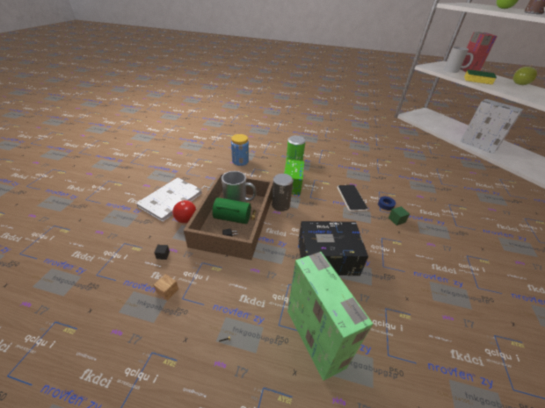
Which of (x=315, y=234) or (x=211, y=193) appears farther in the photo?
(x=211, y=193)

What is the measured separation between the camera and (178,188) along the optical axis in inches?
40.44

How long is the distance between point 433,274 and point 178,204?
2.607ft

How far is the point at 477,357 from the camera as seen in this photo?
0.64 meters

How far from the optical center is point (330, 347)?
511mm

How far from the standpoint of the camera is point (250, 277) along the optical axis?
0.77m

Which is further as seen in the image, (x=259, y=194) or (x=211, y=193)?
(x=259, y=194)

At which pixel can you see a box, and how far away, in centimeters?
(334, 245), 75.8 centimeters

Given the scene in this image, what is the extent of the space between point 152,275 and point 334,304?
513 millimetres

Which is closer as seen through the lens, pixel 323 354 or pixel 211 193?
pixel 323 354

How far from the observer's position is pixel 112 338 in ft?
2.07

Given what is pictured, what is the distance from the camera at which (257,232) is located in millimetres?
844

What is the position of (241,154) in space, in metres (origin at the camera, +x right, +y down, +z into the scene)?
(-0.129, -0.203, 1.148)

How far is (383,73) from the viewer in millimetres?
2354

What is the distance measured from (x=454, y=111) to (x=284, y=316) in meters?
1.77

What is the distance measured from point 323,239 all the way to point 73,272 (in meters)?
0.69

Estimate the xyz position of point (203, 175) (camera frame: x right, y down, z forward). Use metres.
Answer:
(-0.279, -0.118, 1.127)

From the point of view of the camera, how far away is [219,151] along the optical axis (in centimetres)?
127.3

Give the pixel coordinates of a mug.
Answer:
[238,189]
